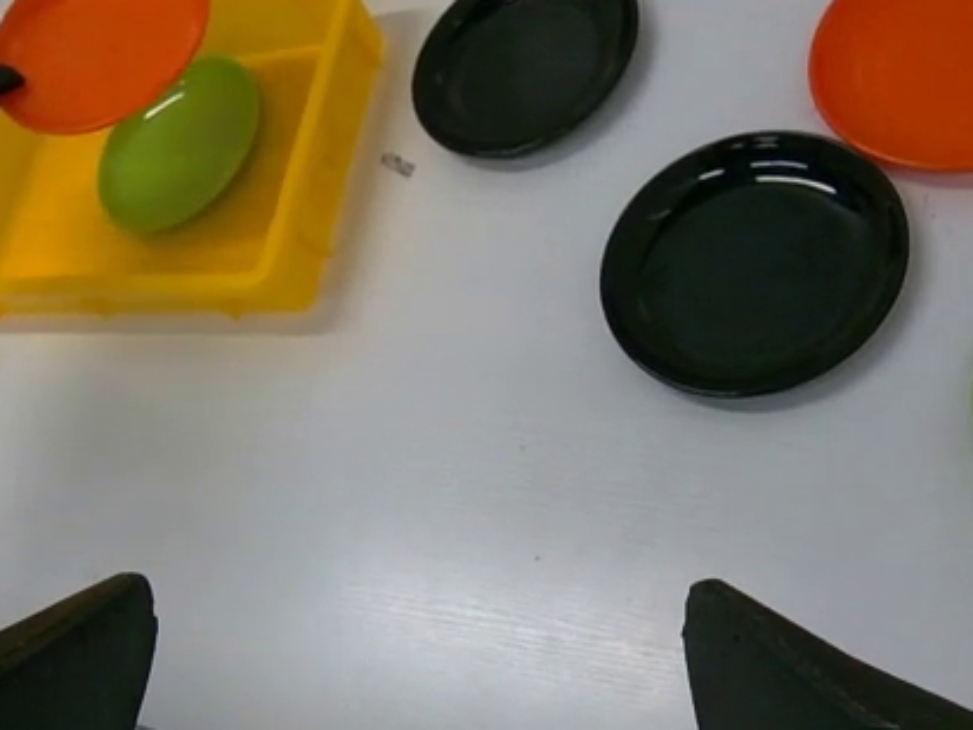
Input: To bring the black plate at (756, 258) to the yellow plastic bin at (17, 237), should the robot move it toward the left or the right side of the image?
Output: left
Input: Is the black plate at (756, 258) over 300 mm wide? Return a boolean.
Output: false
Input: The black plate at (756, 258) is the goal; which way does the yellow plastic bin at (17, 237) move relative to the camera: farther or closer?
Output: closer
